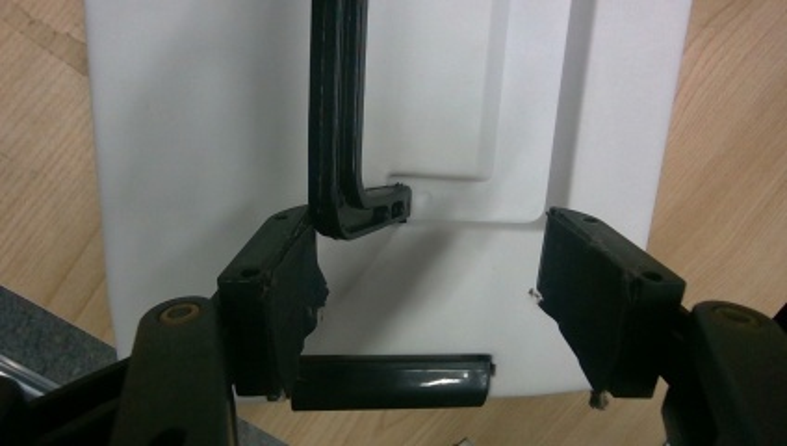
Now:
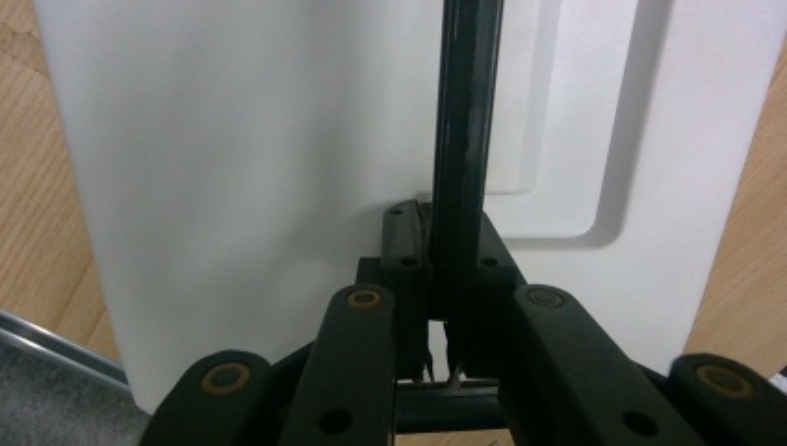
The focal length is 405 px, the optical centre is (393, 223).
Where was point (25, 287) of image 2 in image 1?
[25, 261]
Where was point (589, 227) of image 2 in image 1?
[539, 214]
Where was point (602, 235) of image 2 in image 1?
[553, 222]
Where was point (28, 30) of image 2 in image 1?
[67, 31]
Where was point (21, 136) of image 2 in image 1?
[45, 120]
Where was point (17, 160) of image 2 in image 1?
[38, 141]
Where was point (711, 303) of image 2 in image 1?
hidden
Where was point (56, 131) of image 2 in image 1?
[77, 116]
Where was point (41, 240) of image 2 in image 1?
[48, 216]
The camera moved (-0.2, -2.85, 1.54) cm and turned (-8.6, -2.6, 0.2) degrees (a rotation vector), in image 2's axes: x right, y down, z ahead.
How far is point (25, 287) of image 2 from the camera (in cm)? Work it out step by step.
Same point in image 1: (25, 261)
Lens distortion: small
Corrected for the turn = (25, 261) rotated by (8.6, 2.6, -0.2) degrees = (58, 201)
Disparity in y = 201 - 287 = -86 px
Pixels from centre = 201 - 223 = -22 px
Depth = (focal length · move down - pixels from centre · move ahead) / disparity = (405 · (-2.85) - (-22) · 1.54) / (-86) = (-1154.25 - (-33.88)) / (-86) = -1120.37 / (-86) = 13.0 cm
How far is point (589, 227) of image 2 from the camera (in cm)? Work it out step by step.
Same point in image 1: (539, 214)
Lens distortion: small
Corrected for the turn = (539, 214) rotated by (8.6, 2.6, -0.2) degrees = (562, 151)
Disparity in y = 151 - 227 = -76 px
Pixels from centre = 151 - 223 = -72 px
Depth = (focal length · move down - pixels from centre · move ahead) / disparity = (405 · (-2.85) - (-72) · 1.54) / (-76) = (-1154.25 - (-110.88)) / (-76) = -1043.37 / (-76) = 13.7 cm
